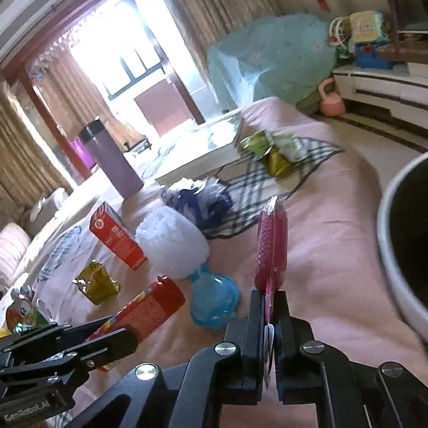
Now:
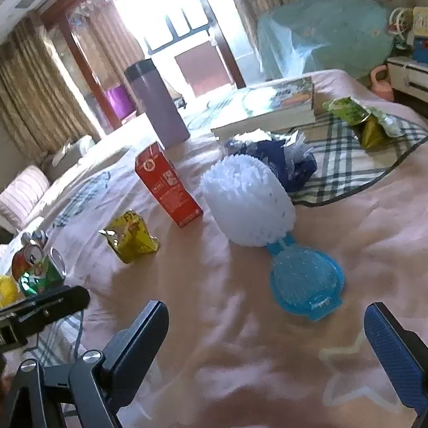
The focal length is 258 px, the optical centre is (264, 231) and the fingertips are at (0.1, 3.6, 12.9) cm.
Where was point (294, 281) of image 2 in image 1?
[202, 302]
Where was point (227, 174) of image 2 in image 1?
[152, 225]
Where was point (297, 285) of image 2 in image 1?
[203, 304]
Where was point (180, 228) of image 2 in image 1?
[134, 270]
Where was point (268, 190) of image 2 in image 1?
[178, 234]
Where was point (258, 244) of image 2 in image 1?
[182, 276]
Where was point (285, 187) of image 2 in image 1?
[201, 226]
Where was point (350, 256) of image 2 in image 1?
[248, 276]
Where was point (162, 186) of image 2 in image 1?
[112, 239]
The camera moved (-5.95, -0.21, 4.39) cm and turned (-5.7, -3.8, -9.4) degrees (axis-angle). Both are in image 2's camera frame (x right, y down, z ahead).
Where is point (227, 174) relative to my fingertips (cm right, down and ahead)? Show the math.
In image 1: (152, 225)
Lens distortion: too large to triangulate
Estimated depth ≈ 18.8 cm
Right of the camera = (x − centre x) × depth / focal length = (227 − 264) × 18.8 / 258 = -2.7 cm
Down from the camera = (y − centre y) × depth / focal length = (174 − 231) × 18.8 / 258 = -4.2 cm
Offset = (right, down, depth) − fingertips = (-2.7, -4.2, 18.8) − (0.1, 3.6, 12.9) = (-2.8, -7.8, 5.9) cm
Would closing now pinch that exact spot? no
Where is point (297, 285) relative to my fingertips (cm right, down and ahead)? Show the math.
In image 1: (203, 304)
Lens distortion: small
With the camera's turn undone = (203, 304) rotated by (5.7, 3.8, 9.4) degrees = (213, 267)
Parallax in x = 213 − 297 = -84 px
Pixels from centre = 213 − 264 = -51 px
Depth = (focal length × move right − pixels from centre × move ahead) / parallax = (258 × (-5.95) − (-51) × 4.39) / (-84) = (-1535.1 − (-223.89)) / (-84) = -1311.21 / (-84) = 15.6 cm
Right of the camera = (x − centre x) × depth / focal length = (297 − 264) × 15.6 / 258 = 2.0 cm
Down from the camera = (y − centre y) × depth / focal length = (285 − 231) × 15.6 / 258 = 3.3 cm
Offset = (right, down, depth) − fingertips = (2.0, 3.3, 15.6) − (0.1, 3.6, 12.9) = (1.9, -0.3, 2.7) cm
Would closing now pinch that exact spot? no
